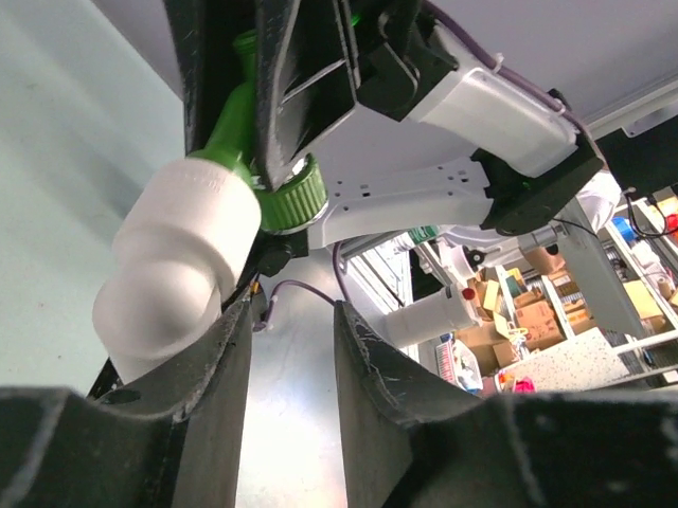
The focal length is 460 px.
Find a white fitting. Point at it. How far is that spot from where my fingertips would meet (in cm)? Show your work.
Where the fingertips would meet: pixel (291, 309), depth ≈ 14.9 cm
White fitting: pixel (181, 246), depth ≈ 11.6 cm
Forward = object depth - fingertip depth = 11.6 - 14.9 = -3.3 cm
Right of the fingertips ≈ -2.7 cm
Down from the fingertips ≈ -2.0 cm
Distance = √(forward² + right² + down²) = √((-3.3)² + (-2.7)² + (-2.0)²) = 4.7 cm
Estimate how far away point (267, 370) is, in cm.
55.7
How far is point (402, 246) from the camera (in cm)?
112.5
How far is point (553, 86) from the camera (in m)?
0.672
